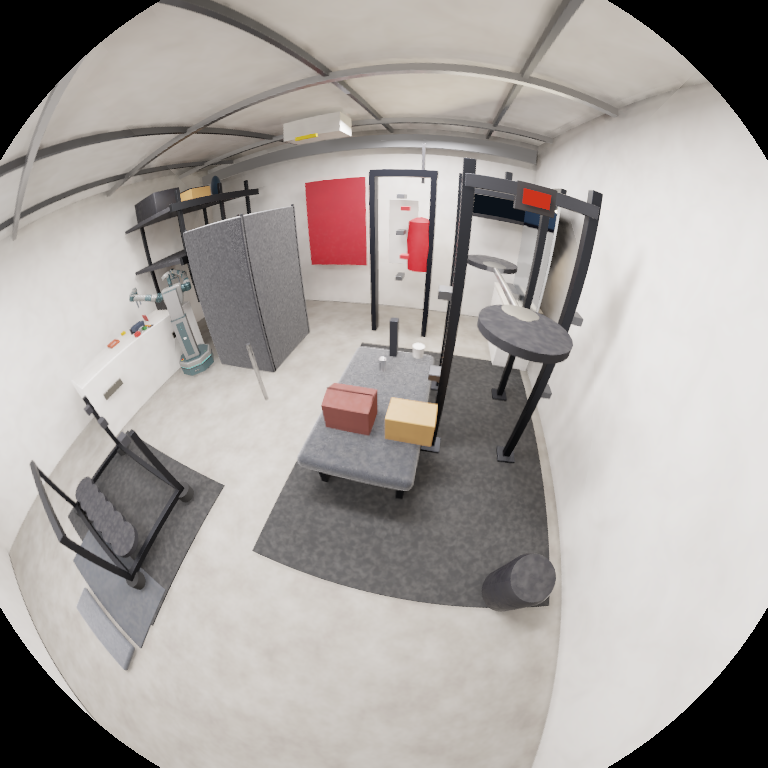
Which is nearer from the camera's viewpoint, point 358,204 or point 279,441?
point 279,441

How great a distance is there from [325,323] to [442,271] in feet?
7.432

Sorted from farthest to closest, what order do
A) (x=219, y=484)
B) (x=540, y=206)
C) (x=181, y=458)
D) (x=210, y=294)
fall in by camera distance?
(x=210, y=294), (x=181, y=458), (x=219, y=484), (x=540, y=206)

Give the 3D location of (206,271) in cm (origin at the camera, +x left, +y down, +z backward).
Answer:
(218.2, -138.3, -258.6)

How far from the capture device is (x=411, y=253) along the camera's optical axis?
3318mm

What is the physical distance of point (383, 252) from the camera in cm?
441.5

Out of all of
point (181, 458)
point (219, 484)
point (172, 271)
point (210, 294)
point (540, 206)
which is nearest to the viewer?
point (540, 206)

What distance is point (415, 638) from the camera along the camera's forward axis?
1.211 metres

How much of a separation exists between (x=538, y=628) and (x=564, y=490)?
1.212m

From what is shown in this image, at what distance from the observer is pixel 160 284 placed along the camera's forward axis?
3.650 meters

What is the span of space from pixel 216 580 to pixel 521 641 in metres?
2.328

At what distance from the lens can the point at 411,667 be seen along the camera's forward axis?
103.5 centimetres

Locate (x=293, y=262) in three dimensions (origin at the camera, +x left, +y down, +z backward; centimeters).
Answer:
(125.9, -169.0, -331.8)

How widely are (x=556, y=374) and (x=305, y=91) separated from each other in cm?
391.8

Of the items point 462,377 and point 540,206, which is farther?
point 462,377

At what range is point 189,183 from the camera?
3.372 meters

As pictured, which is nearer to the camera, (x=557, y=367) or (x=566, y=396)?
(x=566, y=396)

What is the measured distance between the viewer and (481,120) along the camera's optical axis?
2.076 m

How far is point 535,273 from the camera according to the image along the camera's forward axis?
2.046 m

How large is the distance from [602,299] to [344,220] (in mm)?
3998

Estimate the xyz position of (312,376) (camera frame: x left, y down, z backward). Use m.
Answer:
(0.919, -0.096, -3.357)

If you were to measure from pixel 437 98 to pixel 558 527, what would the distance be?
4366mm

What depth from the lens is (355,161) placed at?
3.399m
